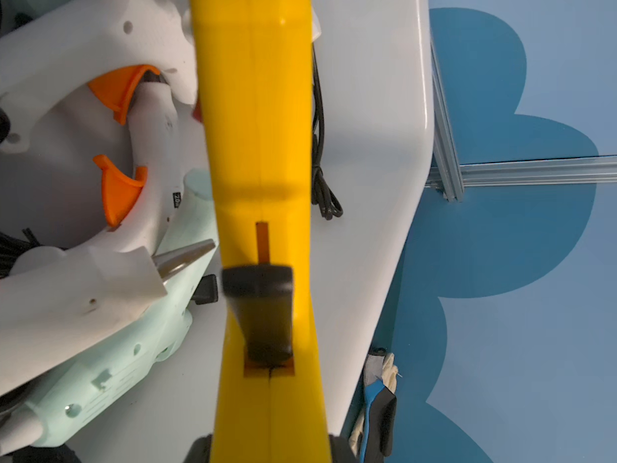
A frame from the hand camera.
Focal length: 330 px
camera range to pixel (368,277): 8.6 in
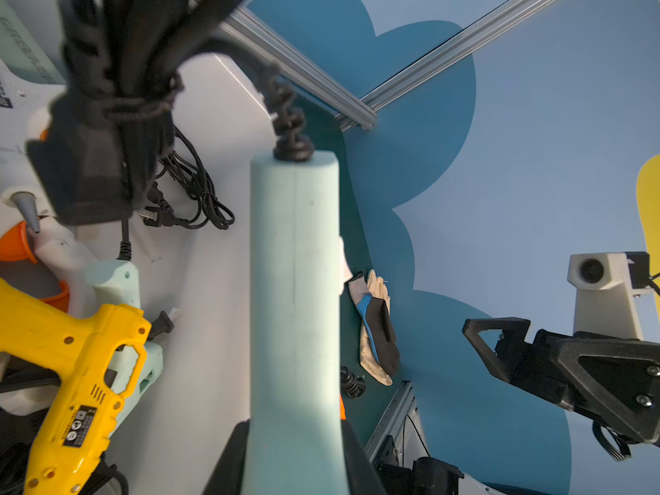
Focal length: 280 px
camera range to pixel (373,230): 31.1 in
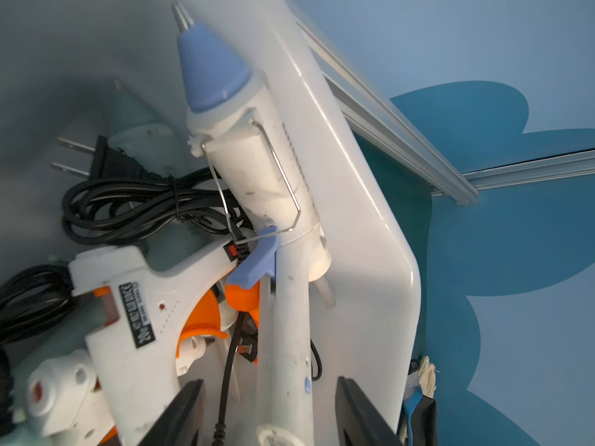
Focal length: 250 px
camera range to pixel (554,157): 19.7 in
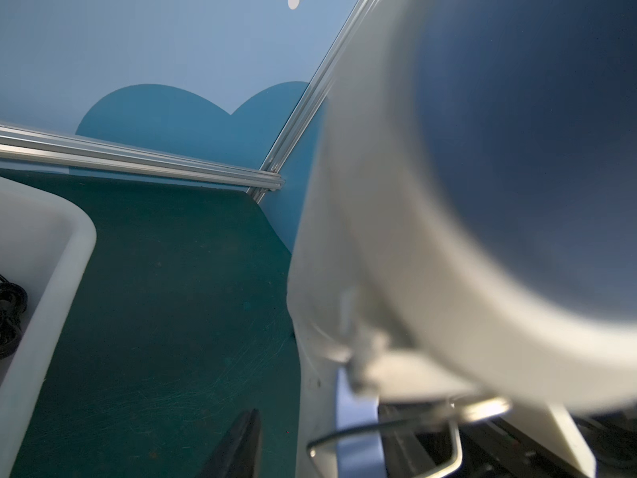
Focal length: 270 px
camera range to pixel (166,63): 17.0 in
